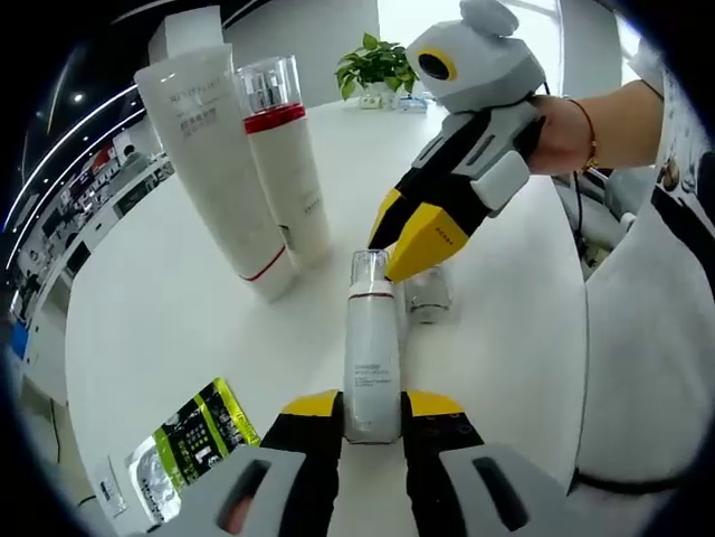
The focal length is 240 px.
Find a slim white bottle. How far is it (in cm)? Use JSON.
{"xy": [372, 364], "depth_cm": 10.5}
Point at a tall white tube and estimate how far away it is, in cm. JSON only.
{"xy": [212, 157], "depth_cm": 8.9}
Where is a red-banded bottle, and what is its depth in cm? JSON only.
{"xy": [285, 168], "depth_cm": 13.2}
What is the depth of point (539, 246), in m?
0.196
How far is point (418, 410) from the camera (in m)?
0.083
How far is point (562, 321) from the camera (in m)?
0.140
